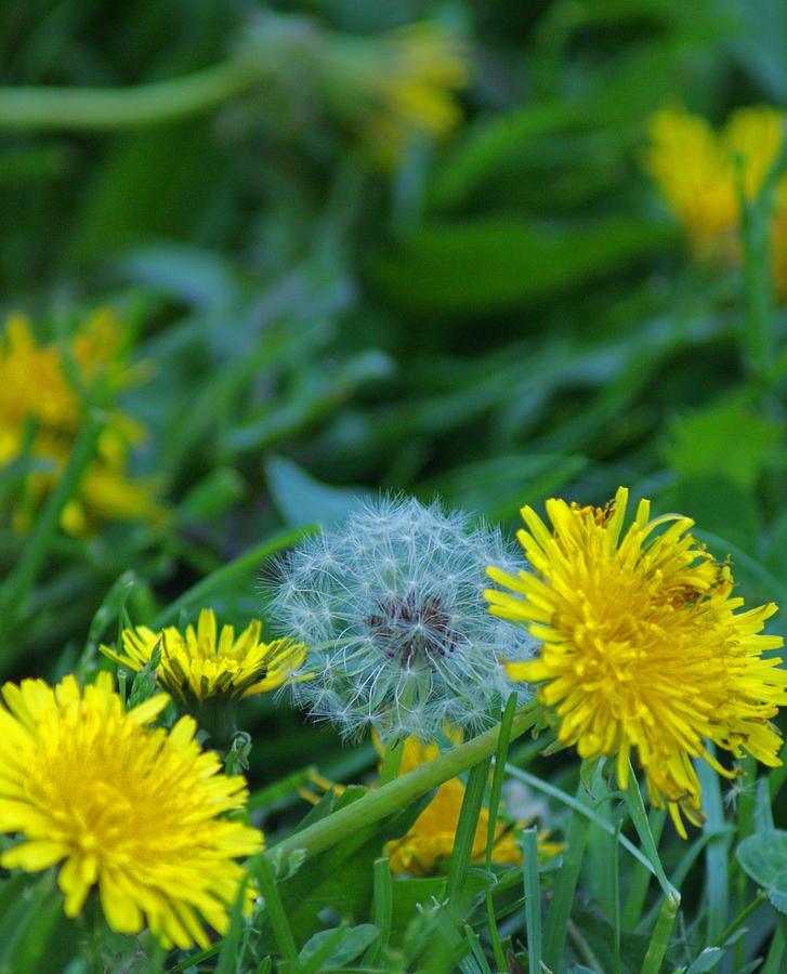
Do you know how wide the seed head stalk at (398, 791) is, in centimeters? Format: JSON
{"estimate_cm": 0.4}
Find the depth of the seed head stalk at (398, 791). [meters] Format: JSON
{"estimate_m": 0.246}
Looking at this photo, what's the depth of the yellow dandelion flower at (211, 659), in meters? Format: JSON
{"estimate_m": 0.256}
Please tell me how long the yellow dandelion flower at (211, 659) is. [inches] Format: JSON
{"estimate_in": 1.2}
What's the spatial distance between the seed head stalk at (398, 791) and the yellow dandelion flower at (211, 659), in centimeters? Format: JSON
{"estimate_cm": 3.6}
